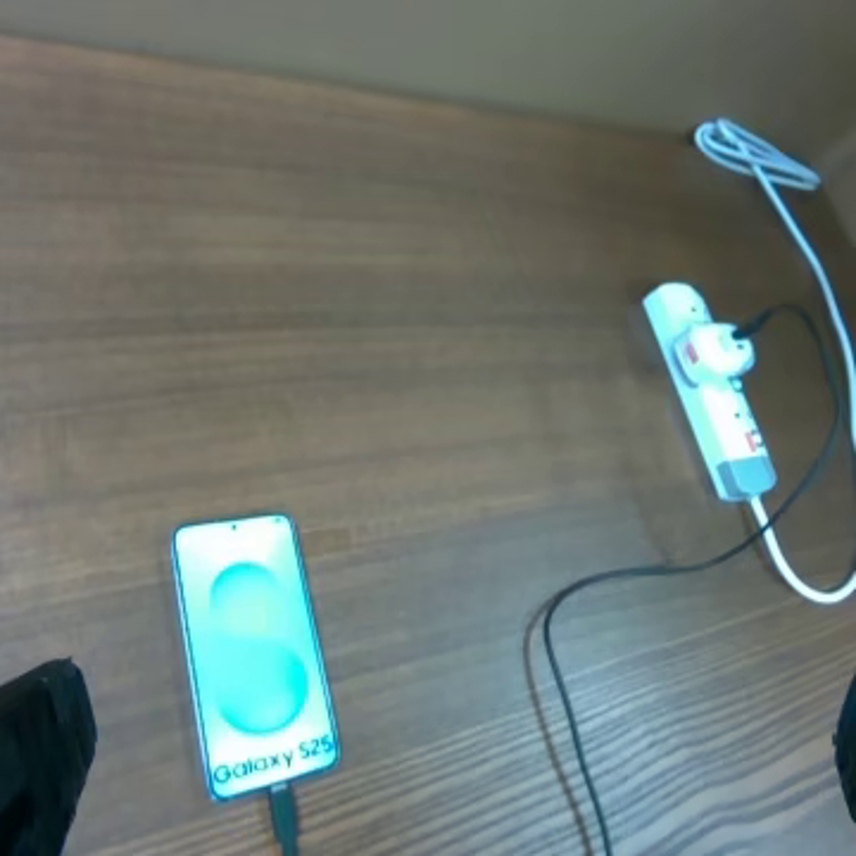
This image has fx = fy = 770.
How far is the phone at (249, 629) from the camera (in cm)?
41.5
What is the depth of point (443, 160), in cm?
66.5
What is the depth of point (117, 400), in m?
0.45
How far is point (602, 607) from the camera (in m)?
0.56
